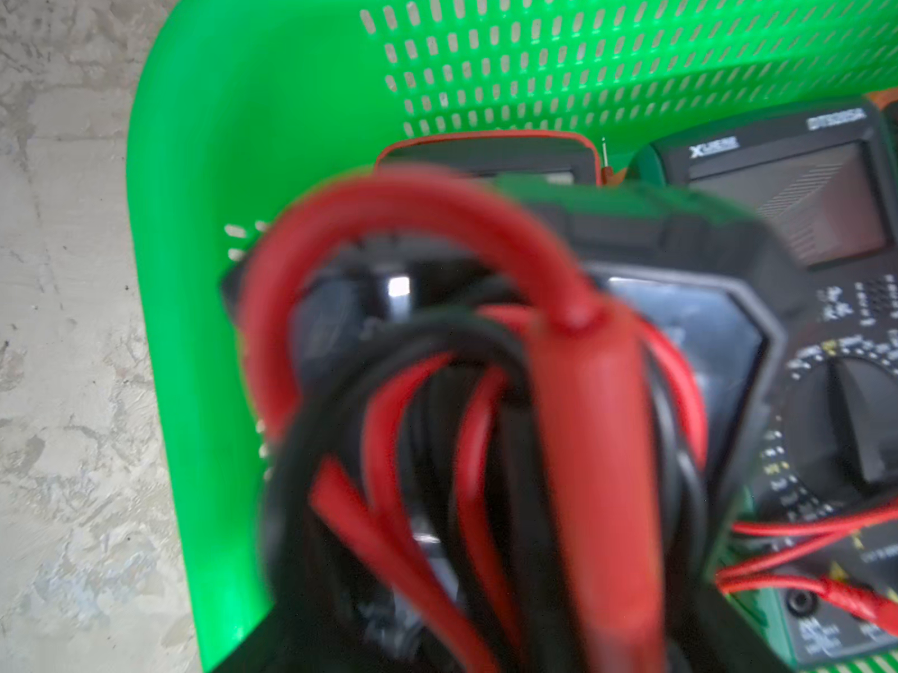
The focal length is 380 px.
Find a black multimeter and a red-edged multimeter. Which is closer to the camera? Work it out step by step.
Black multimeter: pixel (862, 431), depth ≈ 11.5 cm
Red-edged multimeter: pixel (559, 155), depth ≈ 14.7 cm
Depths: 11.5 < 14.7
Answer: black multimeter
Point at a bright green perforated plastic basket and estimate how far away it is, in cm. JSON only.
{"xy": [282, 87], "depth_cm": 11.2}
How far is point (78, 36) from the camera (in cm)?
18.9
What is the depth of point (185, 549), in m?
0.100
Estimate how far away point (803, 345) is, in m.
0.117
